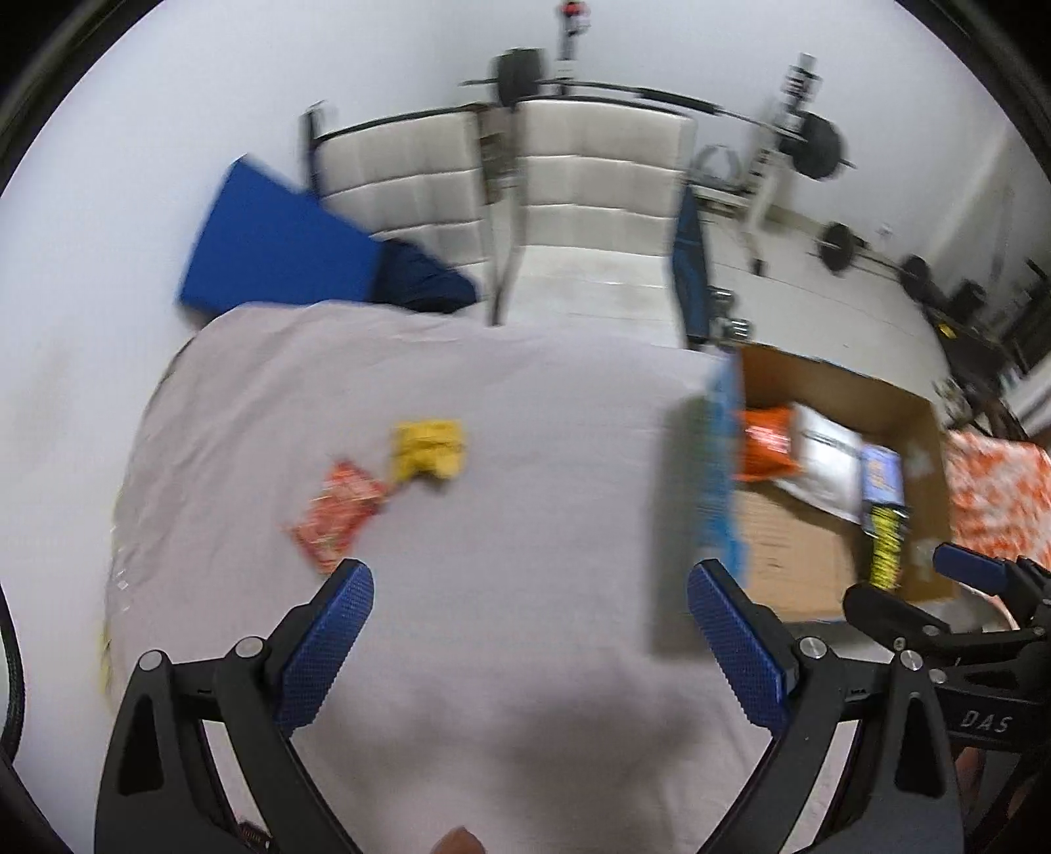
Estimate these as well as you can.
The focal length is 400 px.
Q: Say the depth of the grey cloth-covered table @ (513, 460).
A: about 16.9 inches
Q: is the yellow soft packet @ (431, 449) over 1 inch wide
A: yes
Q: Which one is closer to the lens, the blue mat @ (276, 242) or the red-orange packet @ (337, 513), in this image?
A: the red-orange packet
Q: What distance separates the blue mat @ (276, 242) from the grey cloth-covered table @ (513, 460)?
A: about 24.1 inches
